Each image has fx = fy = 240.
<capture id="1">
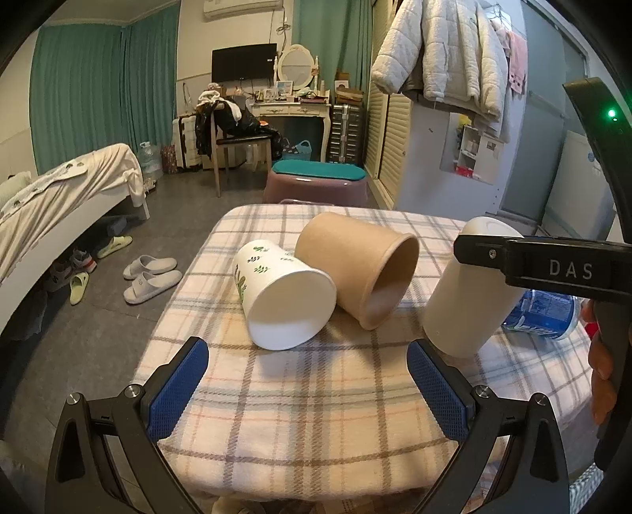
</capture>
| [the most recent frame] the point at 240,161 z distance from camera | 236 cm |
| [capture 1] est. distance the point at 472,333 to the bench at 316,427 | 13 cm |
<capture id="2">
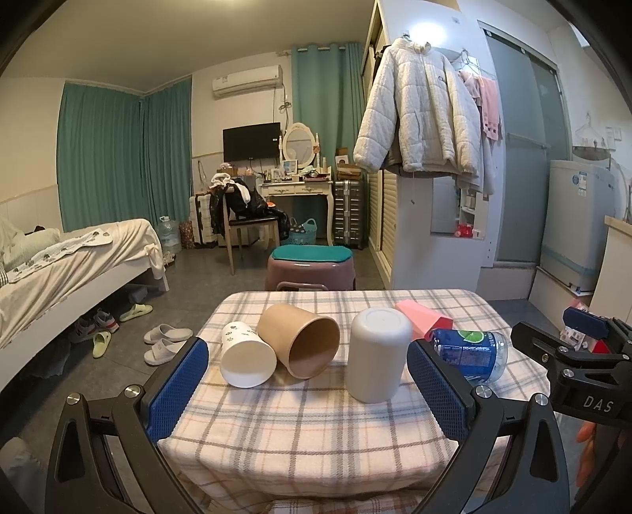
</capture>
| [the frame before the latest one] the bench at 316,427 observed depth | 14 cm |
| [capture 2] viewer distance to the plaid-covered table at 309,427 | 23 cm |
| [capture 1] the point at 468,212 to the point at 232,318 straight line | 147 cm |
